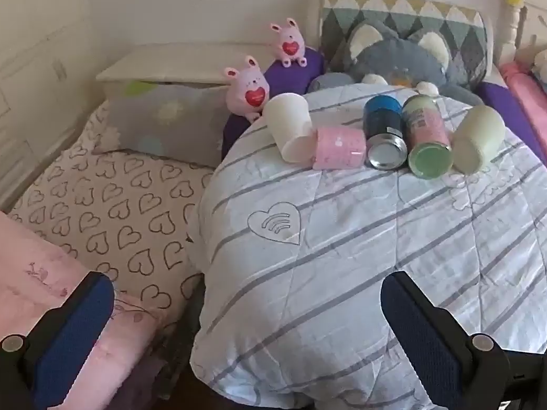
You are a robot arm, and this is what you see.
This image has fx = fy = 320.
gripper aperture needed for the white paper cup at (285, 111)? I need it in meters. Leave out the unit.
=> 0.057
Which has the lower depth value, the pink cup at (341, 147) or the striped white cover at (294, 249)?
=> striped white cover
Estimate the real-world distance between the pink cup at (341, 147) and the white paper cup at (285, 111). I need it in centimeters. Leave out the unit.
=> 9.7
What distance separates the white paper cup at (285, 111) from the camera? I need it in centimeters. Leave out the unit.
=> 44.5
